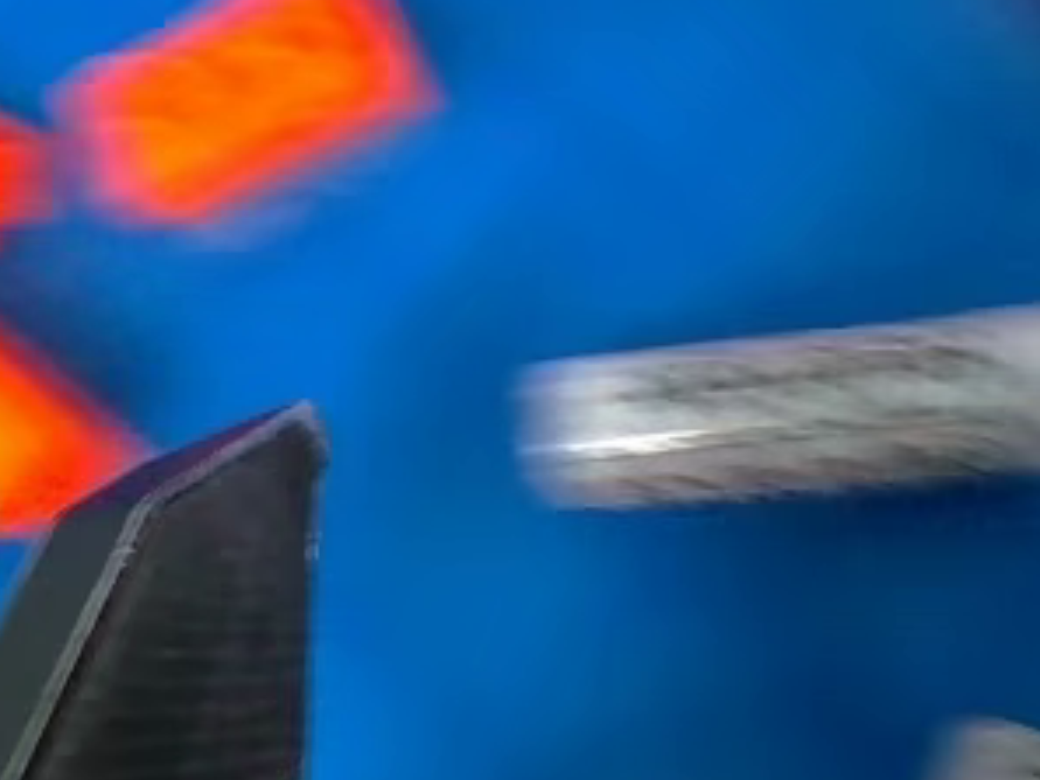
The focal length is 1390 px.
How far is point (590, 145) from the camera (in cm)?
14.3
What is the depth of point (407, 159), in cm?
14.7
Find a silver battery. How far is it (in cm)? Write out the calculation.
Position in the image: (1006, 393)
Opposite edges: (823, 335), (835, 488)
Size in pixels = √((835 − 823)² + (488 − 335)²) = 153 px
Real size ≈ 1.3 cm
Depth = focal length × real size / size in pixels = 1390 × 1.3 / 153 = 11.8 cm
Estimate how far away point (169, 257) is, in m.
0.15
